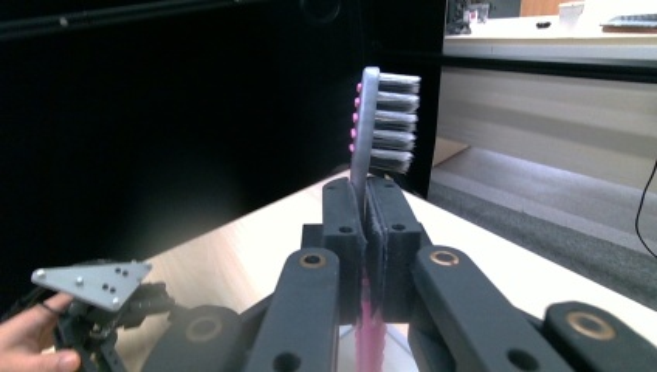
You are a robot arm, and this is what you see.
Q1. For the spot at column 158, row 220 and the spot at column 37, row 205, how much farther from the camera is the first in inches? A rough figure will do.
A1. 9

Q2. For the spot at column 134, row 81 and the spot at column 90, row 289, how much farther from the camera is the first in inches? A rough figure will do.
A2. 33

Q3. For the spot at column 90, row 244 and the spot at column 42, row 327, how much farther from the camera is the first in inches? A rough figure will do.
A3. 35

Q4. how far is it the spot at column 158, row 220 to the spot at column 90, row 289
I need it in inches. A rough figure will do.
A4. 44

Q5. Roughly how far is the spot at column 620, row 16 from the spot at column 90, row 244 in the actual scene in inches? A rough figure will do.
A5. 81

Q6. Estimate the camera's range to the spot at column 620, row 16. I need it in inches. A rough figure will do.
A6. 47

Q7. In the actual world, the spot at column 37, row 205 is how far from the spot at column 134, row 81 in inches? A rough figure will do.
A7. 20

